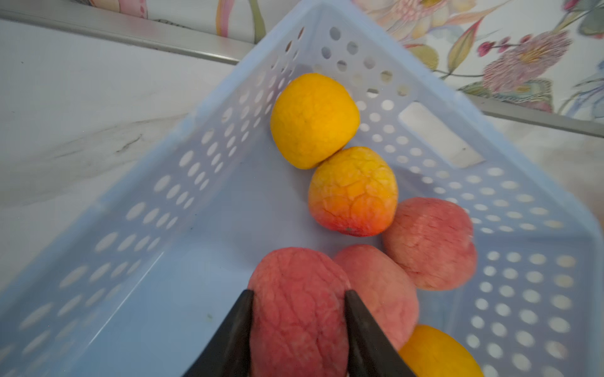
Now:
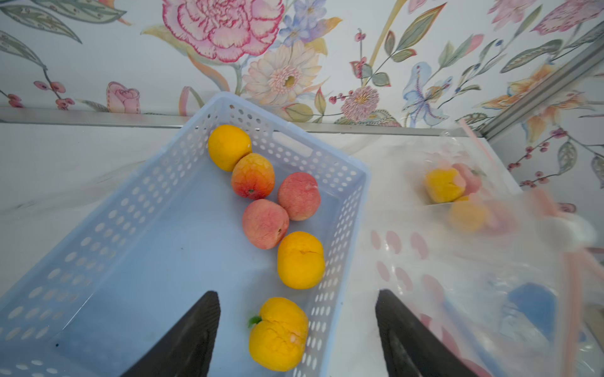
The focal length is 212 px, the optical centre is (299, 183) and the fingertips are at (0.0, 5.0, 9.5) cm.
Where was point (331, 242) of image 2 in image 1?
[470, 335]
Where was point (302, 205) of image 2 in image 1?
[449, 280]
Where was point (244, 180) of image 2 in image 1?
[346, 213]
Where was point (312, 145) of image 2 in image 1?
[490, 152]
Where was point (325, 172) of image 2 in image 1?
[478, 200]
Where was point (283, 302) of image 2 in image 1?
out of view
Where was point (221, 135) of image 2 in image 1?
[308, 100]
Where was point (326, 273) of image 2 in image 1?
out of view
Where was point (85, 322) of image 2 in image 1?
out of view
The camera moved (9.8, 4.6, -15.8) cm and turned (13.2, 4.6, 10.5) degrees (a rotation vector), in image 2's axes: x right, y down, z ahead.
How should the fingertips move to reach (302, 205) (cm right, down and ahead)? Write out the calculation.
Same point in image 1: (449, 280)
Lens distortion: small
With the camera's turn undone = (449, 280) rotated by (-13.2, -4.6, -10.5) degrees = (462, 307)
Shift in x = 462 - 302 = 160 px
Pixels from centre = 462 - 299 = 163 px
Depth = (focal length * move right - pixels from centre * move ahead) / shift = (212 * 9.8 - 163 * (-15.8)) / 160 = (2077.6 - (-2575.4)) / 160 = 4653 / 160 = 29.1 cm
Right of the camera: about 0.5 cm
Down from the camera: about 2.8 cm
From the fingertips = (right, down, depth) - fingertips = (0.5, 2.8, 29.1) - (0.0, 5.0, 9.5) = (0.5, -2.2, 19.6) cm
Between the fingers? no
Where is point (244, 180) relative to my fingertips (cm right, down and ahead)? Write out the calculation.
Same point in image 1: (346, 213)
Lens distortion: small
With the camera's turn undone = (346, 213) rotated by (-13.2, -4.6, -10.5) degrees = (340, 256)
Shift in x = 340 - 244 = 96 px
Pixels from centre = 340 - 299 = 41 px
Depth = (focal length * move right - pixels from centre * move ahead) / shift = (212 * 9.8 - 41 * (-15.8)) / 96 = (2077.6 - (-647.8)) / 96 = 2725.4 / 96 = 28.4 cm
Right of the camera = (x - centre x) * depth / focal length = (244 - 299) * 28.4 / 212 = -7.4 cm
Down from the camera = (y - centre y) * depth / focal length = (180 - 183) * 28.4 / 212 = -0.4 cm
From the fingertips = (right, down, depth) - fingertips = (-7.4, -0.4, 28.4) - (0.0, 5.0, 9.5) = (-7.4, -5.4, 18.9) cm
Between the fingers? no
